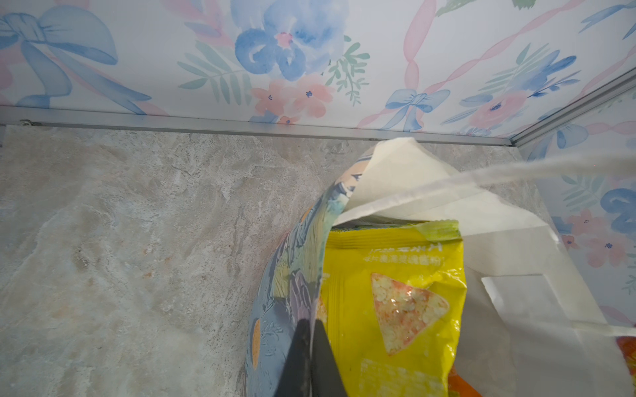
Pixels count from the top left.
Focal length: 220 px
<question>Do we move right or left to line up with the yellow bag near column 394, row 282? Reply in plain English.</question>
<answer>Right, judging by the image.</answer>
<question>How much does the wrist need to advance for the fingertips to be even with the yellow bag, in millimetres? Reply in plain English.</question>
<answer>Approximately 40 mm.</answer>
